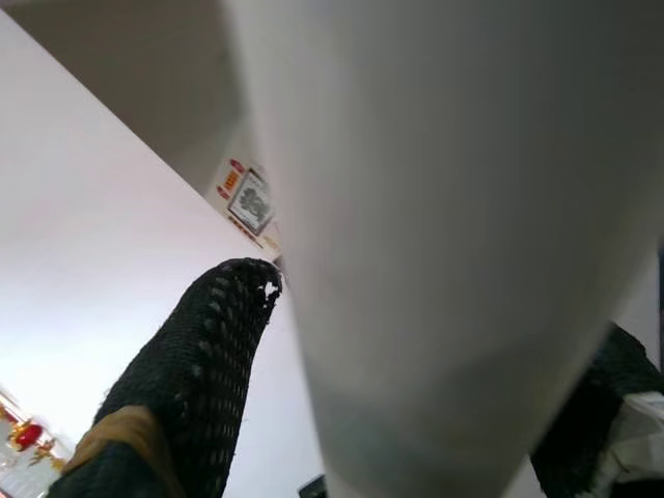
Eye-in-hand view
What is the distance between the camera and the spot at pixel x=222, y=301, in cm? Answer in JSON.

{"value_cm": 7.7}

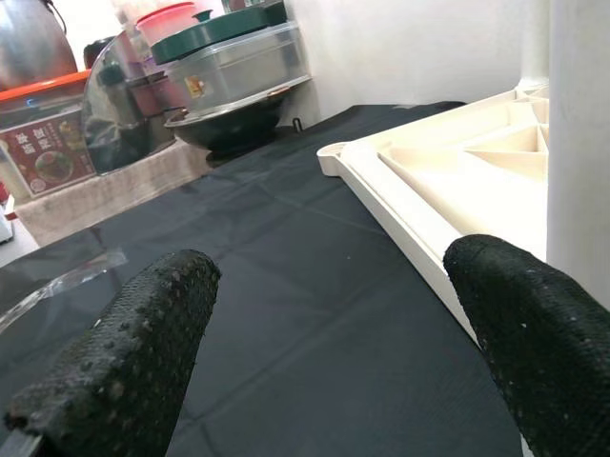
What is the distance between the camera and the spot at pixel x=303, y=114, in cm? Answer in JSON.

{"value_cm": 101.8}

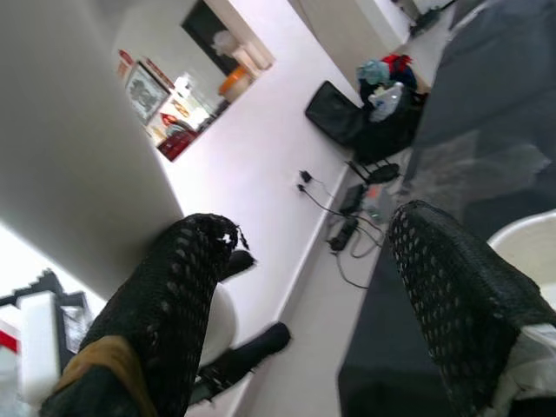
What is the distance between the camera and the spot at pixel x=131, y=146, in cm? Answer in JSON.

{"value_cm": 6.8}

